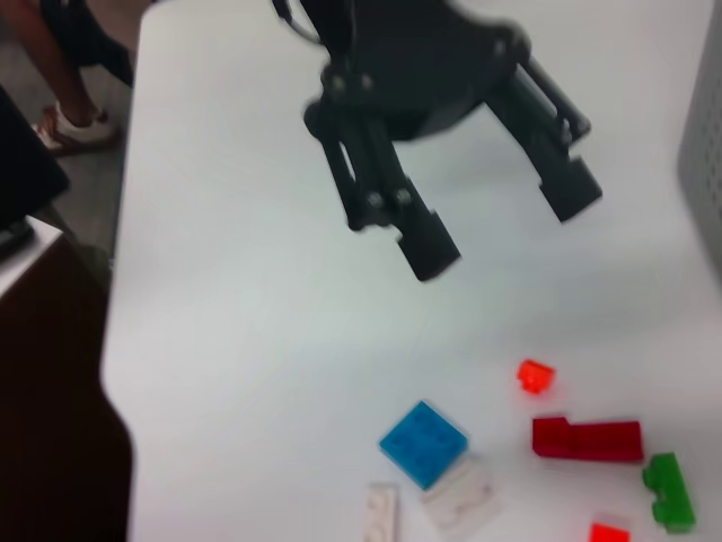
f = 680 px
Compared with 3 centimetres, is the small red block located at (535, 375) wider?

No.

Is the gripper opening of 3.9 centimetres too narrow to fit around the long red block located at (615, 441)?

No.

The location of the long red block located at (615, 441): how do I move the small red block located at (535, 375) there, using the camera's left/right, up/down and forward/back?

3.1 centimetres right, 2.7 centimetres down, 2.3 centimetres back.

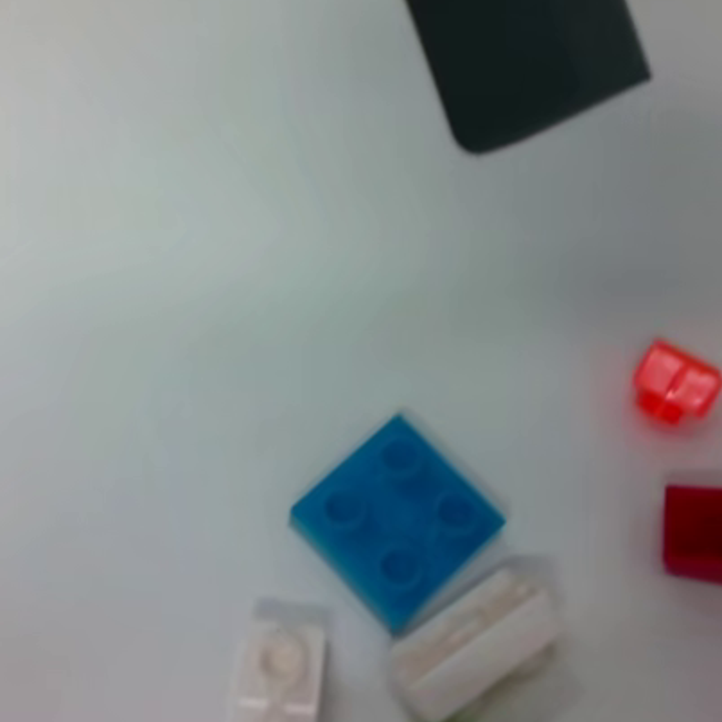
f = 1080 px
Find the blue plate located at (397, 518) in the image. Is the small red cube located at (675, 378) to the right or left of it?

Right.

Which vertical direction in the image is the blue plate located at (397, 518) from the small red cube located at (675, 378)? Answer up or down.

Down.

